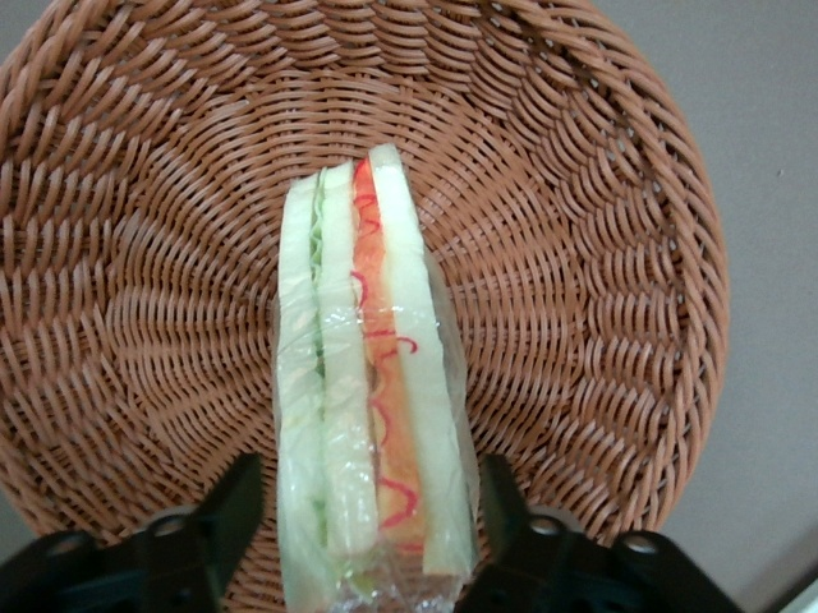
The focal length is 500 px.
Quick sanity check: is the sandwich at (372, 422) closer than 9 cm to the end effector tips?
yes
